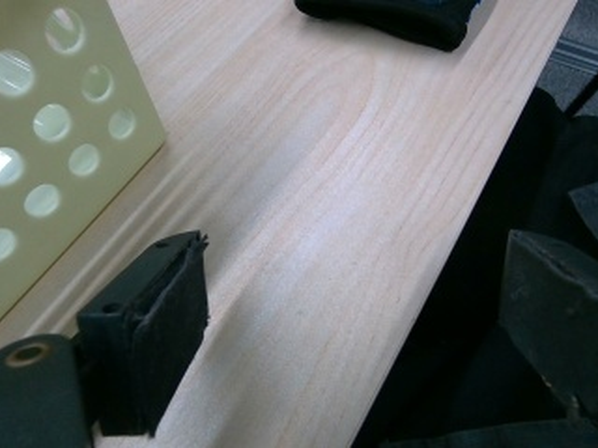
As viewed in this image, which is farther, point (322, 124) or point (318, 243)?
point (322, 124)

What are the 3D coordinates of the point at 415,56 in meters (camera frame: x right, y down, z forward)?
(0.047, -0.068, 0.161)

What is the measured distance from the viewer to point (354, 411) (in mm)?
102

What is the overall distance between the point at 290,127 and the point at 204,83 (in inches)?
1.63

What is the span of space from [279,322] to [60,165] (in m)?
0.07

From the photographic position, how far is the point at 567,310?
0.232 ft

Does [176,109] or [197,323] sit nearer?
[197,323]

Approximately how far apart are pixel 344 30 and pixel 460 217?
0.317ft

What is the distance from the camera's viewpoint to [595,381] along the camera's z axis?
0.209 ft

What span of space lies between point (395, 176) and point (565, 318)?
7.4 centimetres

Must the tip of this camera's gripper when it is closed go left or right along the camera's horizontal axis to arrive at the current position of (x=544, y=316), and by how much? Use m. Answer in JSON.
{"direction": "right", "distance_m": 0.033}

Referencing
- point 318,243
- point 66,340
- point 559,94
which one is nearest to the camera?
point 66,340

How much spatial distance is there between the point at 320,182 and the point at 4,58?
0.09 m

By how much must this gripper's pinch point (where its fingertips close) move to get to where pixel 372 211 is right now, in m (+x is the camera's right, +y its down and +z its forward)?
(0.008, -0.011, 0.016)

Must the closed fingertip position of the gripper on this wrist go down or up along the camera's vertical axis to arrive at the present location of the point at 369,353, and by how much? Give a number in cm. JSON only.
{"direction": "down", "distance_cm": 2.8}

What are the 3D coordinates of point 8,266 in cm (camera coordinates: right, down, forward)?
(-7.8, 1.1, 11.3)

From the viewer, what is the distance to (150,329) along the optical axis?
0.222ft

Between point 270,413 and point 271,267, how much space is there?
40 mm

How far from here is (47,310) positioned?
12.0cm

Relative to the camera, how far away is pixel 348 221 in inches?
5.04

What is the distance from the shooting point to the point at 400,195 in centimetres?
13.1

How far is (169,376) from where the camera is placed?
0.250 feet

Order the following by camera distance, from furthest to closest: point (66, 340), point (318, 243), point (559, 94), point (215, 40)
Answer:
point (559, 94) > point (215, 40) > point (318, 243) > point (66, 340)

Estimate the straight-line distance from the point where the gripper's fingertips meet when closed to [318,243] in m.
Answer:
0.02

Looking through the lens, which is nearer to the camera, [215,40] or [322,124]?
[322,124]

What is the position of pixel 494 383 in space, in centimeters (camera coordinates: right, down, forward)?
(9.1, 7.4, 18.2)

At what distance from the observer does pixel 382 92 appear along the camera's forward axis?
15.3 centimetres
